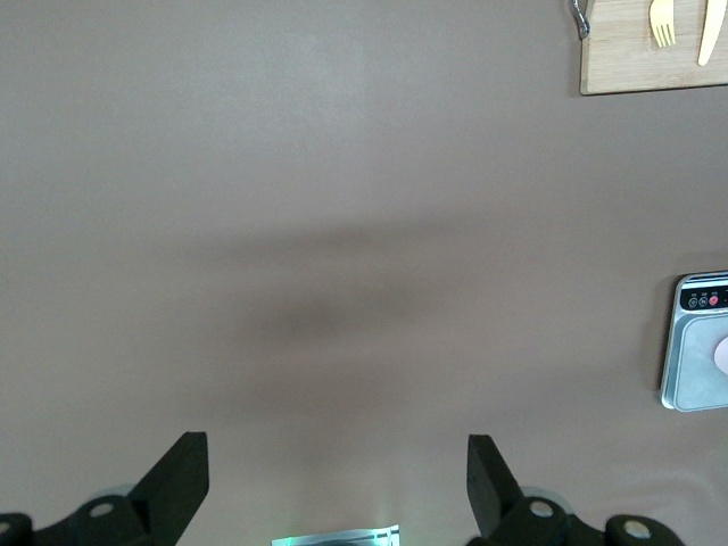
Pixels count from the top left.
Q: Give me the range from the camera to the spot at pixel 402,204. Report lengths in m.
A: ~0.532 meters
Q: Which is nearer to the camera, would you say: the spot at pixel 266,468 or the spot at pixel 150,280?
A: the spot at pixel 150,280
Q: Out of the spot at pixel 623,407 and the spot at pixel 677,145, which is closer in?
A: the spot at pixel 677,145
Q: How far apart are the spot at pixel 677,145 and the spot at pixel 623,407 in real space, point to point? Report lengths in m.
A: ~0.373 meters
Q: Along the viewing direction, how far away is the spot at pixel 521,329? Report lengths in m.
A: ~0.595 meters
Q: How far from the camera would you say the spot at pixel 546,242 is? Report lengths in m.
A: ~0.563 meters
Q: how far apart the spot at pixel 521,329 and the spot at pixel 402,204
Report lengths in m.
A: ~0.238 meters
